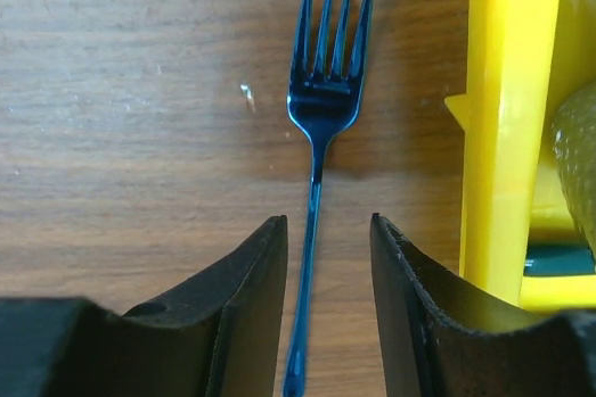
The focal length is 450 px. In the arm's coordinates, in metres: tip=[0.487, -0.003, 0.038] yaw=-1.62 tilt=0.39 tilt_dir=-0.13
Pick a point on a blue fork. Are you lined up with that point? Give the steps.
Blue fork: pixel (324, 101)
Going straight down, the gripper lands at: (326, 190)
Gap right in the image ≈ -0.001 m
Gap up in the image ≈ 0.036 m
Image right, in the arm's axes = (cos(yaw), sin(yaw)) = (cos(-1.62), sin(-1.62)) = (-0.049, -0.999)
Image up, in the arm's axes = (-sin(yaw), cos(yaw)) = (0.999, -0.049)
Move = gap right × image right + gap up × image up = -0.001 × (-0.049, -0.999) + 0.036 × (0.999, -0.049) = (0.036, -0.001) m
Goal = tip + move = (0.487, -0.003) + (0.036, -0.001) = (0.523, -0.004) m
Distance to move = √(0.036² + (-0.001)²) = 0.036 m
Lined up (within 0.02 m)? 0.036 ≥ 0.02, so no
